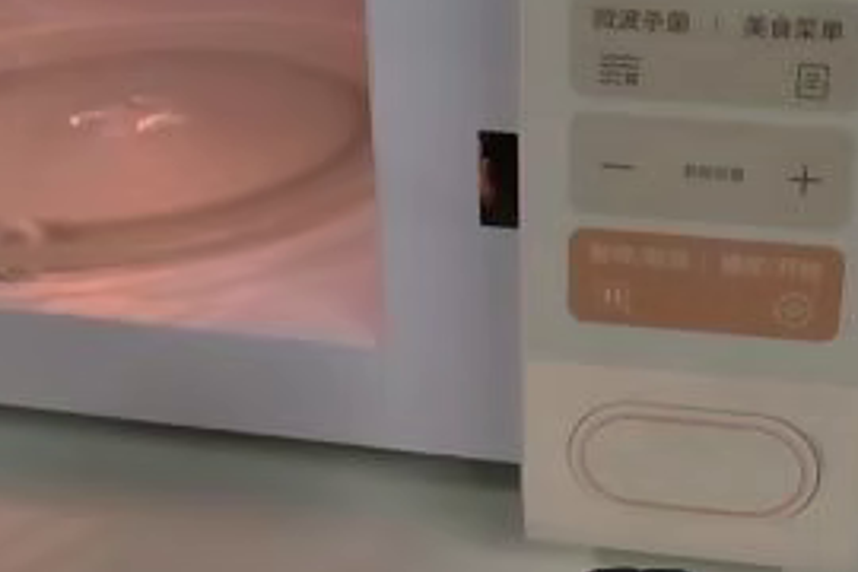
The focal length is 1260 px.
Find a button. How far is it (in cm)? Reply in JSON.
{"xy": [646, 456], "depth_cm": 29.1}
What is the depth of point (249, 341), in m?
0.315
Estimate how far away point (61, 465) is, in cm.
34.6
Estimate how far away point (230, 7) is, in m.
0.579
